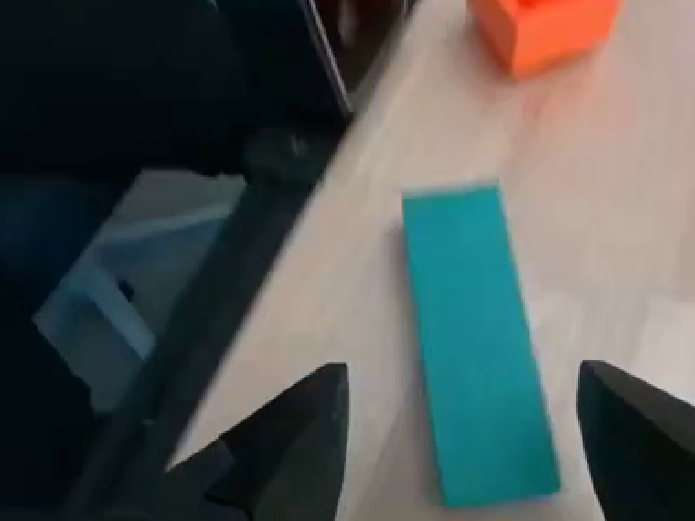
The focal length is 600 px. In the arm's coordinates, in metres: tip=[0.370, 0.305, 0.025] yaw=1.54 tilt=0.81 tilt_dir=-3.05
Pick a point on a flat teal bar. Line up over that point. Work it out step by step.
Flat teal bar: pixel (480, 342)
Going straight down, the gripper lands at: (470, 406)
Gap right in the image ≈ 0.003 m
Gap up in the image ≈ 0.014 m
Image right, in the arm's axes = (cos(yaw), sin(yaw)) = (cos(1.54), sin(1.54)) = (0.031, 1.000)
Image up, in the arm's axes = (-sin(yaw), cos(yaw)) = (-1.000, 0.031)
Move = gap right × image right + gap up × image up = 0.003 × (0.031, 1.000) + 0.014 × (-1.000, 0.031) = (-0.014, 0.003) m
New position = tip + move = (0.370, 0.305) + (-0.014, 0.003) = (0.356, 0.308) m
Distance to move = √((-0.014)² + 0.003²) = 0.014 m
Lined up to begin with (within 0.02 m)? 0.014 < 0.02, so yes
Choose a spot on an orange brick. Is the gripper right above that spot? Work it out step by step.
Orange brick: pixel (545, 2)
Going straight down, the gripper lands at: (470, 406)
Gap right in the image ≈ 0.025 m
Gap up in the image ≈ 0.106 m
Image right, in the arm's axes = (cos(yaw), sin(yaw)) = (cos(1.54), sin(1.54)) = (0.031, 1.000)
Image up, in the arm's axes = (-sin(yaw), cos(yaw)) = (-1.000, 0.031)
Move = gap right × image right + gap up × image up = 0.025 × (0.031, 1.000) + 0.106 × (-1.000, 0.031) = (-0.105, 0.028) m
New position = tip + move = (0.370, 0.305) + (-0.105, 0.028) = (0.265, 0.333) m
Distance to move = √((-0.105)² + 0.028²) = 0.109 m
Lined up (within 0.02 m)? 0.109 ≥ 0.02, so no
